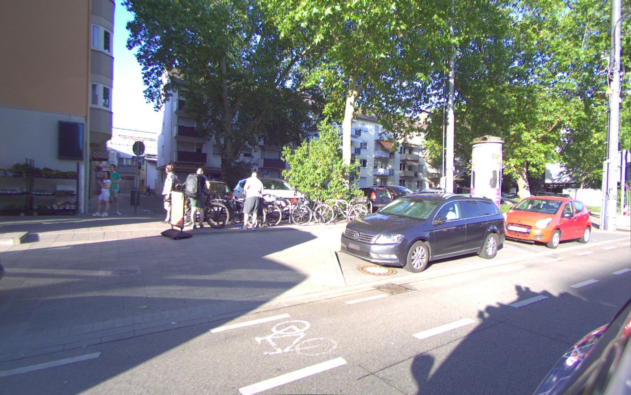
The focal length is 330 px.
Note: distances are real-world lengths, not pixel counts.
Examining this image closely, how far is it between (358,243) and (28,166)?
11.9 m

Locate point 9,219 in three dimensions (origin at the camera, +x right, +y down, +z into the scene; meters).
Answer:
(-9.21, 0.74, 9.94)

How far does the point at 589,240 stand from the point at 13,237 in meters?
15.9

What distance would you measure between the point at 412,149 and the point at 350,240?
2176 inches

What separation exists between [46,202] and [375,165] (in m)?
46.7

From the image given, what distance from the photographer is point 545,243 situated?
393 inches

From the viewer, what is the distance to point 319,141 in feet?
55.1

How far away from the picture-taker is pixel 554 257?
813cm

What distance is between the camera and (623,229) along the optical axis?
14260 millimetres

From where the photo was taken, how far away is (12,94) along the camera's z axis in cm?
1147

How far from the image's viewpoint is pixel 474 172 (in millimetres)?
17806

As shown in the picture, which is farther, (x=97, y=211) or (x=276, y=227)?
(x=97, y=211)

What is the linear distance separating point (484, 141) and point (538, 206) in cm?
677

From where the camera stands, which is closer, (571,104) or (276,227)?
(276,227)

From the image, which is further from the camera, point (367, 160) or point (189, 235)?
point (367, 160)

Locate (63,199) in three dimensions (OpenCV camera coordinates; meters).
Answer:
(-9.18, 0.22, 12.11)

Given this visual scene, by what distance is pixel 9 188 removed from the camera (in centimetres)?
1092

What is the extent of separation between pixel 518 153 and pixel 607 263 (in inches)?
744

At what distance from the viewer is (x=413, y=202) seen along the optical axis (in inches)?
295

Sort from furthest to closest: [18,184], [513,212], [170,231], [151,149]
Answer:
[151,149]
[18,184]
[513,212]
[170,231]

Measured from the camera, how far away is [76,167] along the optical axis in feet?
40.9

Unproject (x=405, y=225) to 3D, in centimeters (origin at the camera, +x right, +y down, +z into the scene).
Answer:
(182, 60, 633)

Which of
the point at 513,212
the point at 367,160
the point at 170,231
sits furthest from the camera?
the point at 367,160
